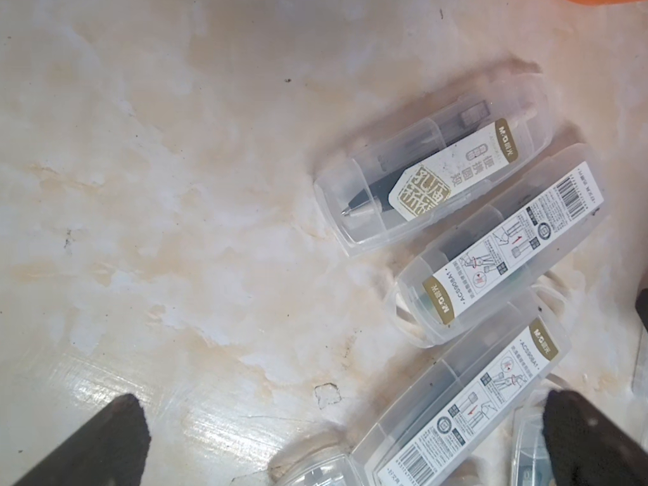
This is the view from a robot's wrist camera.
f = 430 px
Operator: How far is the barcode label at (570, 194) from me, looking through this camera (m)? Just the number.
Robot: 0.226
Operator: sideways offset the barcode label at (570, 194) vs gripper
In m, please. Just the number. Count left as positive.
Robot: -0.122
